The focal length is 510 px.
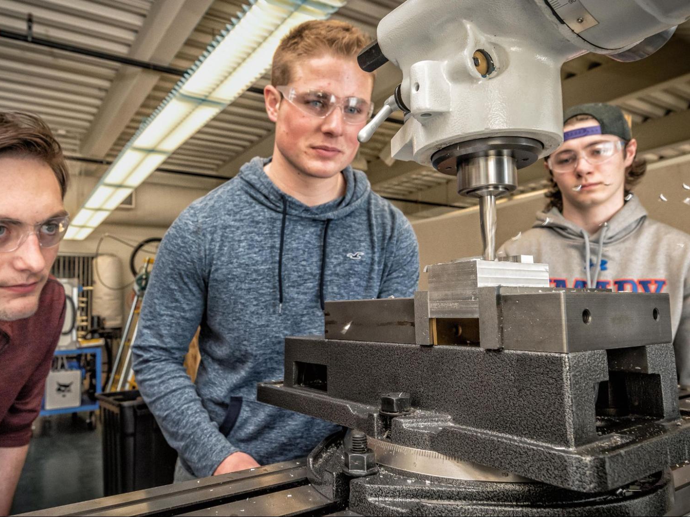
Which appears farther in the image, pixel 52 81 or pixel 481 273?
pixel 52 81

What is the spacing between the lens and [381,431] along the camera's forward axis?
56 centimetres

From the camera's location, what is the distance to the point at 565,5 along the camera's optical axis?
0.53 m

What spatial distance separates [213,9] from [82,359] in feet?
16.5

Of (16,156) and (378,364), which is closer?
(378,364)

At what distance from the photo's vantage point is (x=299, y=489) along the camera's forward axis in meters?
0.55

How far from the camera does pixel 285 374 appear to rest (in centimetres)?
79

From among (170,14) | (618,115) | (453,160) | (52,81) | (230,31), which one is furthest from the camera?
(52,81)

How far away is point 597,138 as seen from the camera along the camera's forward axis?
65.1 inches

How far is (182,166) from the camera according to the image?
7.20 meters

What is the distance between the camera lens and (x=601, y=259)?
1.72m

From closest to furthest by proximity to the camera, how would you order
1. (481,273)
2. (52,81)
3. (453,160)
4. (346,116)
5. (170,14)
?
(481,273)
(453,160)
(346,116)
(170,14)
(52,81)

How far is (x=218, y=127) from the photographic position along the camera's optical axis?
600 cm

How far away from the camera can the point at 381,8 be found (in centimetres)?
353

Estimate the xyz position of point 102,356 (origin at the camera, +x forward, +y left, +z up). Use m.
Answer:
(7.85, 3.81, -1.54)

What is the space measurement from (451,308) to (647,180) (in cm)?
164

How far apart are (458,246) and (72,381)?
4.13 meters

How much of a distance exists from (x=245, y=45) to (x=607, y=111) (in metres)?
1.70

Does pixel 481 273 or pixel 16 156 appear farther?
pixel 16 156

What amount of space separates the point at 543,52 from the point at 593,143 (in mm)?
1241

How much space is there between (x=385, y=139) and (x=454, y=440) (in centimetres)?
549

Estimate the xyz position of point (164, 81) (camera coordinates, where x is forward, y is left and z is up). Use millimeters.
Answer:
(4559, 1643, 1613)

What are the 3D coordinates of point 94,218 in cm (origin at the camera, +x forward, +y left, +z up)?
(683, 342, 54)
